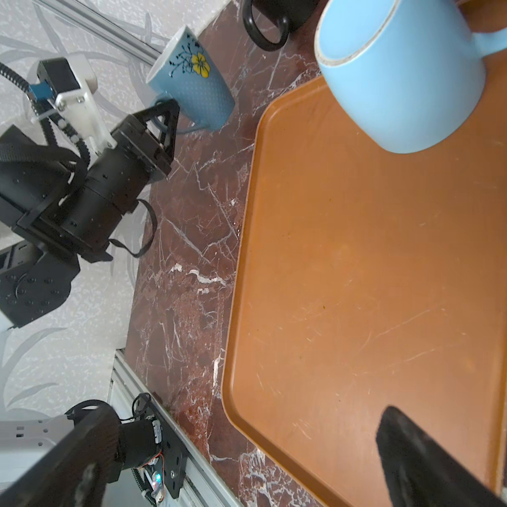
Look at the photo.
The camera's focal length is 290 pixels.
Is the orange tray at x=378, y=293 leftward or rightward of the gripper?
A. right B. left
A.
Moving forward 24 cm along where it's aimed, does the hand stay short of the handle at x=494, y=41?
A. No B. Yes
A.
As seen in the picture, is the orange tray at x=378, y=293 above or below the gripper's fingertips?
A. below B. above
B.
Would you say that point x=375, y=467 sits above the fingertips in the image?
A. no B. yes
A.
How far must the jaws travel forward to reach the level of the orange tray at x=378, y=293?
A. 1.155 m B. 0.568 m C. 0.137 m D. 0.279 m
C.
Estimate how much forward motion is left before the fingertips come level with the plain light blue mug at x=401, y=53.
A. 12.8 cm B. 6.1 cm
A.
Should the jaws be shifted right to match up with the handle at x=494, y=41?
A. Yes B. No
A.
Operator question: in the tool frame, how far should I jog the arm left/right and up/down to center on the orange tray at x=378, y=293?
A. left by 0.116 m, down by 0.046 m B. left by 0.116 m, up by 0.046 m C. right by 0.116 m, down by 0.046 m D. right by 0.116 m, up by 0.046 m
C.
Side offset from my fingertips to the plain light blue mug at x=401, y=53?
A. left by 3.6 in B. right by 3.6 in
B.
